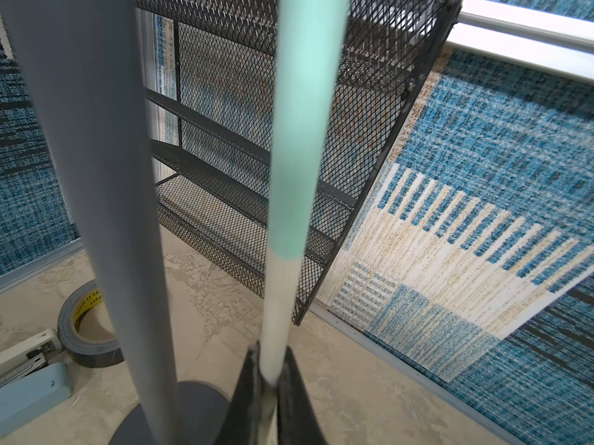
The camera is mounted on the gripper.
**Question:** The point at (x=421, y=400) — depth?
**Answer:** 37.4 cm.

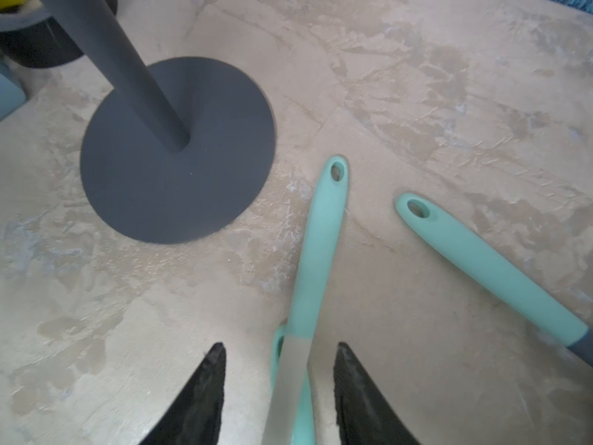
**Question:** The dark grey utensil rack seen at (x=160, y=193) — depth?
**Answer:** 16.5 cm.

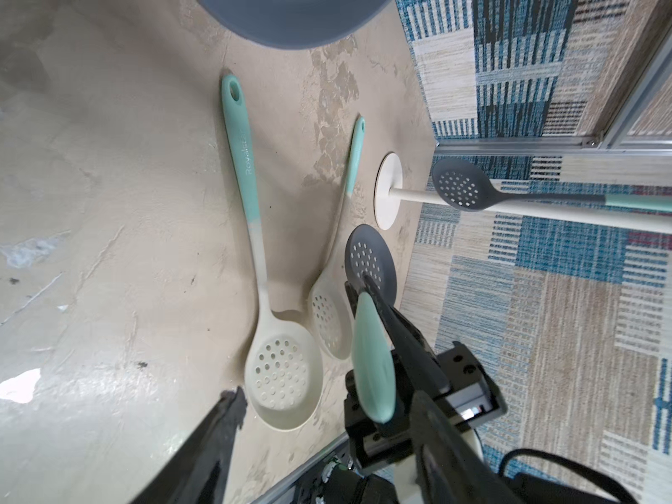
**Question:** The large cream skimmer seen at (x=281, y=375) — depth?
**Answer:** 31.3 cm.

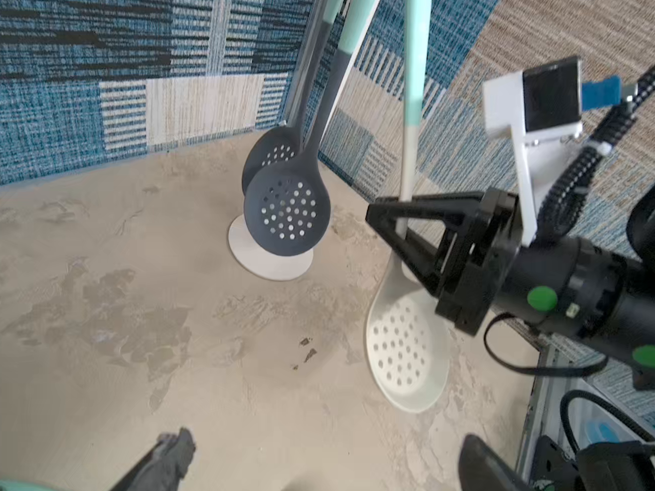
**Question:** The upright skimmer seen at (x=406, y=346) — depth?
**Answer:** 28.4 cm.

